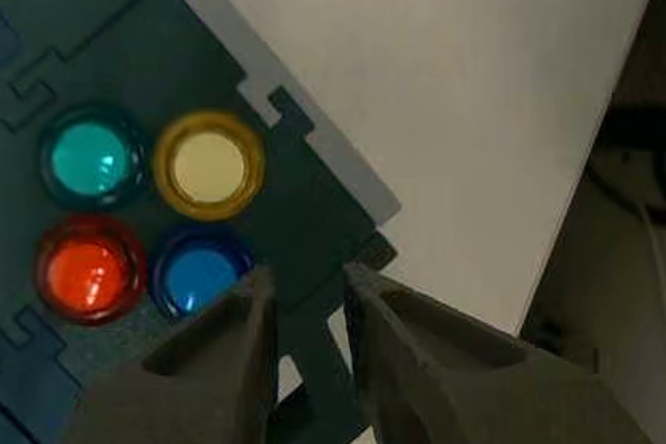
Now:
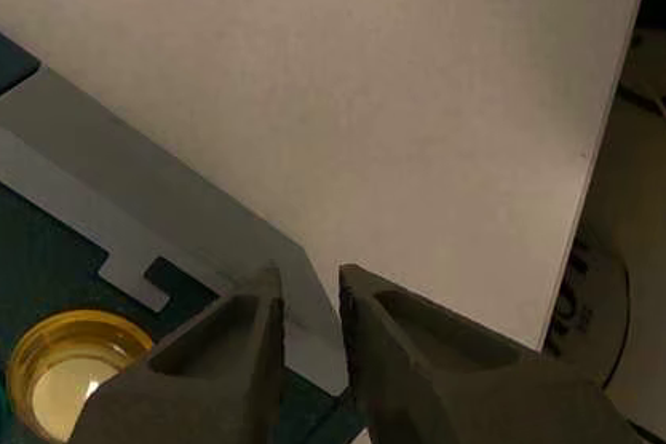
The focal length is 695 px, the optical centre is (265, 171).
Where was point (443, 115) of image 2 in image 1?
[470, 105]
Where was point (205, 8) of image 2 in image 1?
out of view
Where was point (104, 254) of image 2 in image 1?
[243, 74]
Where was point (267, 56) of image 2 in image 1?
[348, 29]
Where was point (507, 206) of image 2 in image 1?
[508, 191]
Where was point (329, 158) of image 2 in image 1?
[379, 118]
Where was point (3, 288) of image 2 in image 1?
[171, 82]
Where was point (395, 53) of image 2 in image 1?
[441, 48]
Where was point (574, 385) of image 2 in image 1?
on the gripper
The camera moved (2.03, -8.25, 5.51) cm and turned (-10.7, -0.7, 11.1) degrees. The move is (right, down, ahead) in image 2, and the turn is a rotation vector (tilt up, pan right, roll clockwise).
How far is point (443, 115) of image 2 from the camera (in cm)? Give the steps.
Same point in image 1: (470, 105)
Lens distortion: small
Without the rotation = (470, 105) rotated by (10.7, 0.7, -11.1) degrees = (458, -71)
Disparity in y = -71 - 115 = -186 px
Pixels from centre = -71 - 171 = -242 px
Depth = (focal length * move down - pixels from centre * move ahead) / disparity = (695 * (-8.25) - (-242) * 5.51) / (-186) = (-5733.75 - (-1333.42)) / (-186) = -4400.33 / (-186) = 23.7 cm
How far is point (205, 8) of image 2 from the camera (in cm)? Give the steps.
Same point in image 1: out of view, so can't triangulate
Depth by eye: about 21.3 cm
